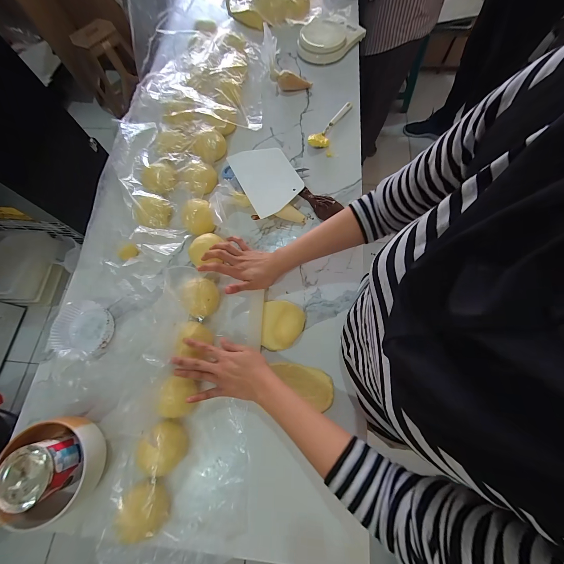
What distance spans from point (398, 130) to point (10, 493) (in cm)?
217.6

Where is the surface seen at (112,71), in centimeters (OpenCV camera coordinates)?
(-112.4, -139.9, 166.0)

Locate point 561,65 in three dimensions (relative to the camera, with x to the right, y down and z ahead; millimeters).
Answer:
(187, -145, 167)

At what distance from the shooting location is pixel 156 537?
1.135ft

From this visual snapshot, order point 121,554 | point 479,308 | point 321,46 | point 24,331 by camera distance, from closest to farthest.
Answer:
1. point 479,308
2. point 121,554
3. point 321,46
4. point 24,331

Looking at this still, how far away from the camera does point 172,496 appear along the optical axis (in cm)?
37.7

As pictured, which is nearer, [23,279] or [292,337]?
[292,337]

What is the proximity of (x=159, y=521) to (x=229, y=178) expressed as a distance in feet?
1.978

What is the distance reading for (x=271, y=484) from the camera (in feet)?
1.274

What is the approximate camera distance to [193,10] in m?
0.692

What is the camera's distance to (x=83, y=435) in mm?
374

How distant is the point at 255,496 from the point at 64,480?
0.270 m

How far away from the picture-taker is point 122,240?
511mm

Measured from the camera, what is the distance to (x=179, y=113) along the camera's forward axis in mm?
583

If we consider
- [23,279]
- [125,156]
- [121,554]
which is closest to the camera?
[121,554]

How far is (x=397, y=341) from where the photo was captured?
0.206 m

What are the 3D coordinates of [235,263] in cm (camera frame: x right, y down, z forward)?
(-8.5, -3.3, 45.8)

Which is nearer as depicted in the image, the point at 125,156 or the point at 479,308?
the point at 479,308

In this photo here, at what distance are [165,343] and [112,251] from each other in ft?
0.786

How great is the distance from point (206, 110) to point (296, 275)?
0.438m

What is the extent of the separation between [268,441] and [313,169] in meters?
0.559

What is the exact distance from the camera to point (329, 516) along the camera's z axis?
14.50 inches

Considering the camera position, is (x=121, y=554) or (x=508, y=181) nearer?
(x=508, y=181)
